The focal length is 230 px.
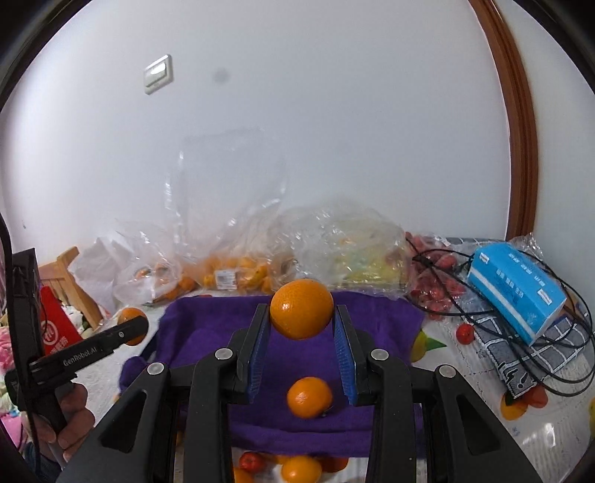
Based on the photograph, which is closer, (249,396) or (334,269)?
(249,396)

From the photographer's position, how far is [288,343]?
0.29 meters

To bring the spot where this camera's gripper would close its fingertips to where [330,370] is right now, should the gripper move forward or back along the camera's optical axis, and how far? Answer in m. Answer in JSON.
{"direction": "forward", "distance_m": 0.107}

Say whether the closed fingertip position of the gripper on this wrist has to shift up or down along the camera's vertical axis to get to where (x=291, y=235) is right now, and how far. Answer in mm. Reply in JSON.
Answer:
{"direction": "up", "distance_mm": 60}

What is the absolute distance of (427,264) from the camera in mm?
316

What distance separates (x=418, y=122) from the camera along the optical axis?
34.8cm

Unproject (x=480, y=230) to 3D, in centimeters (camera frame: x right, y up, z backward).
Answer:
(42.2, 5.1, -41.8)

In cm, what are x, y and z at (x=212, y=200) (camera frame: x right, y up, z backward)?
(-12.0, 6.9, -28.4)

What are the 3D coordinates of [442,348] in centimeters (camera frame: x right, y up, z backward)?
(17.0, -11.6, -22.2)

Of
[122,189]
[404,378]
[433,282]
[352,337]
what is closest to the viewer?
[404,378]

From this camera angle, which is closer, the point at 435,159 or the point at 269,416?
the point at 269,416

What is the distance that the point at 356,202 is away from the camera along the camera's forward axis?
0.44 m

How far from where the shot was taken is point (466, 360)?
19.7 cm

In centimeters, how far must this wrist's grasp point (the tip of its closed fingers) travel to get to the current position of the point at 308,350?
16.5

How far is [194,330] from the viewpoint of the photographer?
32.8cm

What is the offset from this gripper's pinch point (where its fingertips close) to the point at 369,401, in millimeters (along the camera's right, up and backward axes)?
(22, -13, 66)

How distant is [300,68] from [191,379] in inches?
18.82

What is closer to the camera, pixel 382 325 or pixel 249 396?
pixel 249 396

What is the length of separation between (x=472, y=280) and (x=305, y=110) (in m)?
0.41

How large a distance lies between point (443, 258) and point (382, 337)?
0.18 metres

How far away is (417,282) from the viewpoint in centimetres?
30.2

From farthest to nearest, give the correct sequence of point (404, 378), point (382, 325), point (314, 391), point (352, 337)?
point (382, 325) → point (314, 391) → point (352, 337) → point (404, 378)

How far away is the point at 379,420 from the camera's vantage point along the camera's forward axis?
47mm

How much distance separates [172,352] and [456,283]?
429mm

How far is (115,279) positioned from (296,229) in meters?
0.56

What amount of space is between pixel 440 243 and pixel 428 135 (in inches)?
8.35

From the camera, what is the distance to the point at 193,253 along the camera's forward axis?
0.24 m
